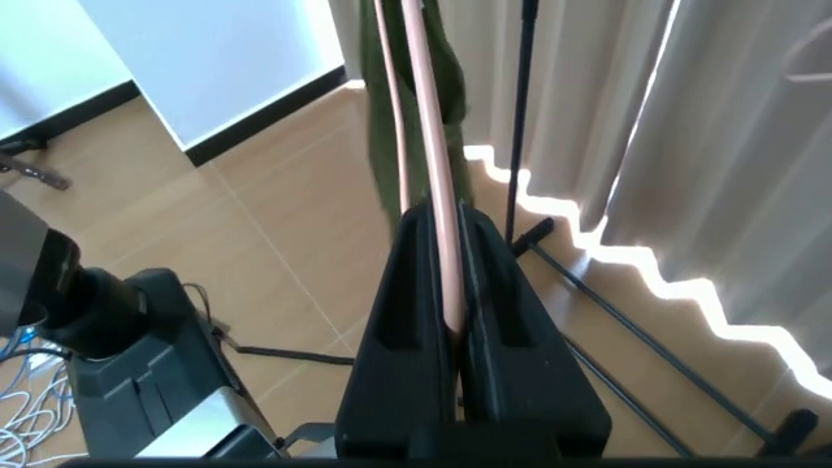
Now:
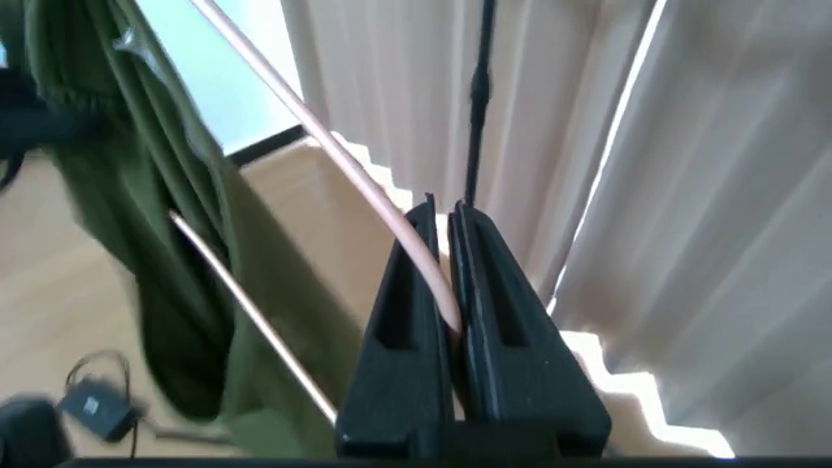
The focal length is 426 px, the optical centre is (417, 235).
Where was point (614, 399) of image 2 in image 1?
[672, 305]
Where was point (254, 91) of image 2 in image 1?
[294, 39]
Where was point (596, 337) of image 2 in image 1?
[650, 250]
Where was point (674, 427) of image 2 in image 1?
[735, 326]
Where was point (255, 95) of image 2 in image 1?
[296, 43]
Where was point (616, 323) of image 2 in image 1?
[671, 233]
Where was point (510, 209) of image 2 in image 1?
[558, 130]
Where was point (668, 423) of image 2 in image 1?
[729, 322]
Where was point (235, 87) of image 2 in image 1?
[277, 35]
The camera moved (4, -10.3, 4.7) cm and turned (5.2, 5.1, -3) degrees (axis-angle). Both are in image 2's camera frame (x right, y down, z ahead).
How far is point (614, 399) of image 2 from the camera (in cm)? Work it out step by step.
Same point in image 1: (672, 305)
Lens distortion: small
Corrected for the turn = (672, 305) rotated by (-5.2, -5.1, 3) degrees = (623, 353)
Disparity in y = 353 - 399 = -46 px
Pixels from centre = 353 - 235 = 118 px
Depth = (focal length * move down - pixels from centre * move ahead) / disparity = (426 * (-10.3) - 118 * 4.7) / (-46) = (-4387.8 - 554.6) / (-46) = -4942.4 / (-46) = 107.4 cm
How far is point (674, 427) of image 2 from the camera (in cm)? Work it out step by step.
Same point in image 1: (735, 326)
Lens distortion: small
Corrected for the turn = (735, 326) rotated by (-5.2, -5.1, 3) degrees = (680, 376)
Disparity in y = 376 - 427 = -51 px
Pixels from centre = 376 - 235 = 141 px
Depth = (focal length * move down - pixels from centre * move ahead) / disparity = (426 * (-10.3) - 141 * 4.7) / (-51) = (-4387.8 - 662.7) / (-51) = -5050.5 / (-51) = 99.0 cm
